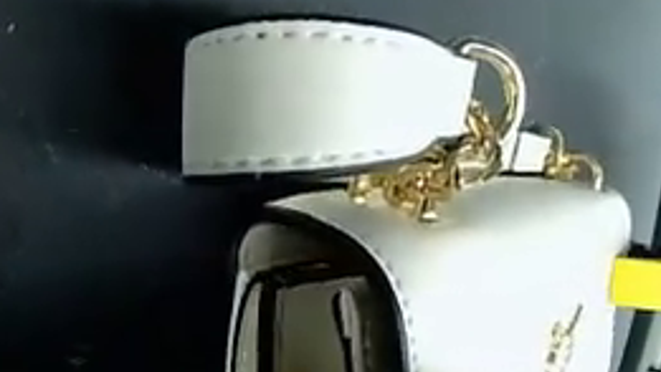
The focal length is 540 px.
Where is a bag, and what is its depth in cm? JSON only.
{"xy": [446, 266], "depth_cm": 11.0}
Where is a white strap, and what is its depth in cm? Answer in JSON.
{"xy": [282, 94], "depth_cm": 7.5}
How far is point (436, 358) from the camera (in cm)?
10.5
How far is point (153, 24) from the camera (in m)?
0.086
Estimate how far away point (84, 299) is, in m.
0.085
